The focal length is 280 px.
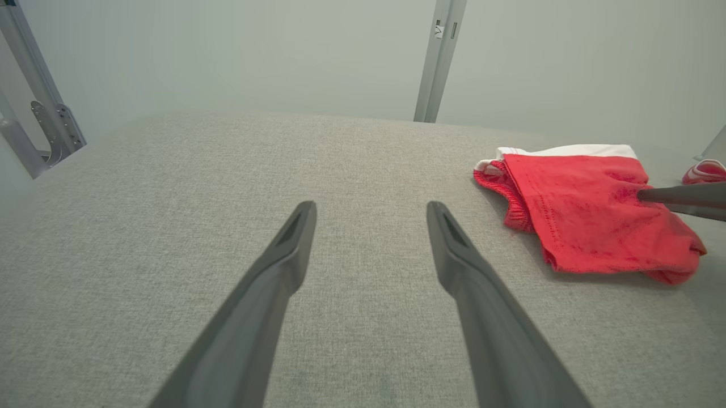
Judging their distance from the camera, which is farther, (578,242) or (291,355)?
(578,242)

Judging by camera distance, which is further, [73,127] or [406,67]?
[73,127]

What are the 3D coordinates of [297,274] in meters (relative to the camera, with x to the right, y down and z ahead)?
(-0.020, 0.024, 0.084)

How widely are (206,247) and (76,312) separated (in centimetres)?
8.6

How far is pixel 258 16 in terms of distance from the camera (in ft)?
2.076

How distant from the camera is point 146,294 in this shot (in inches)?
7.18

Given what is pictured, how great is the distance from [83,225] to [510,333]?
316mm

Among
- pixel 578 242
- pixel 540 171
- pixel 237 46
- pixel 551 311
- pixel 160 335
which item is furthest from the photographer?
pixel 237 46

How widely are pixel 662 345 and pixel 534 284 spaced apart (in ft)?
0.317

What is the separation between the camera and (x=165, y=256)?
0.674 ft

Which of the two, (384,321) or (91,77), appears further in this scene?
(91,77)

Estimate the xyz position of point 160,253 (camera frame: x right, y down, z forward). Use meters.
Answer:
(-0.155, 0.046, 0.207)

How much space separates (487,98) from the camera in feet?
2.510

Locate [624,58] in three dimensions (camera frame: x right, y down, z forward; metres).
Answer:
(0.693, -0.362, 0.696)

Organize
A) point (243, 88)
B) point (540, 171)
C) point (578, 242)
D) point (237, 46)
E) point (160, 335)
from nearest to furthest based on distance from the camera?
point (160, 335) → point (578, 242) → point (540, 171) → point (237, 46) → point (243, 88)

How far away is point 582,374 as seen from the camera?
0.558ft

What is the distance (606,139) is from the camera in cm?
84.2

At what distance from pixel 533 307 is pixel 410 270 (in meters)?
0.093

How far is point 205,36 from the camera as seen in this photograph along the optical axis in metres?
0.656

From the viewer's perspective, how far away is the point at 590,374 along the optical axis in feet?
0.559

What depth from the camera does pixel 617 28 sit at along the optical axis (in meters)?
0.656

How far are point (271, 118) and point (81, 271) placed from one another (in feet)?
0.999

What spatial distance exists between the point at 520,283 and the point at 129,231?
1.046ft
